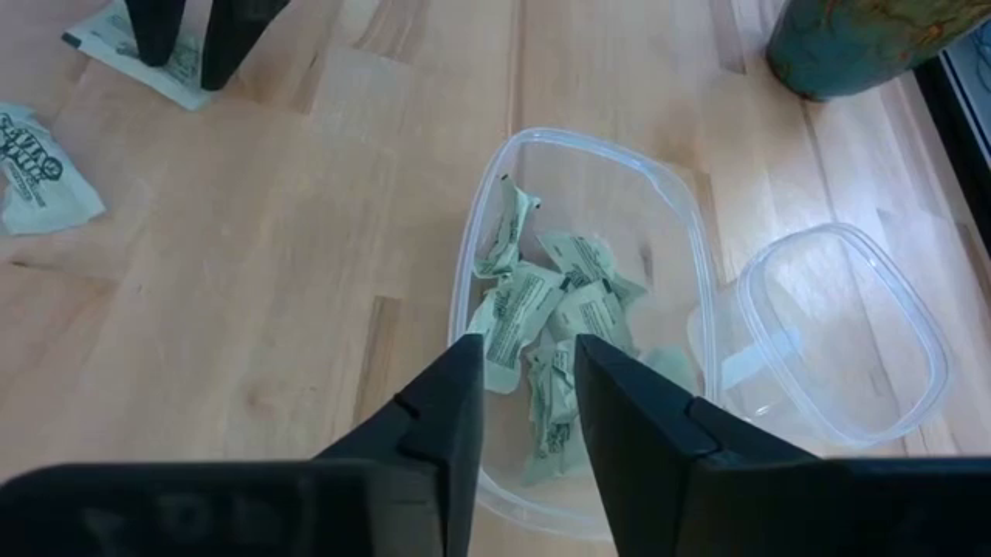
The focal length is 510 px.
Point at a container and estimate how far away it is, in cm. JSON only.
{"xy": [830, 370], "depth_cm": 26.0}
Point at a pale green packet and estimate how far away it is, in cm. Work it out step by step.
Position in the image: (521, 201)
Opposite edges: (494, 275), (520, 191)
Span in pixels = √((520 - 494)² + (275 - 191)²) = 88 px
Real span ≈ 3.7 cm
Distance from the camera = focal length × real span / span in pixels = 510 × 3.7 / 88 = 21.4 cm
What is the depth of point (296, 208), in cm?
20.8
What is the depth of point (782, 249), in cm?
21.1
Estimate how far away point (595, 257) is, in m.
0.231
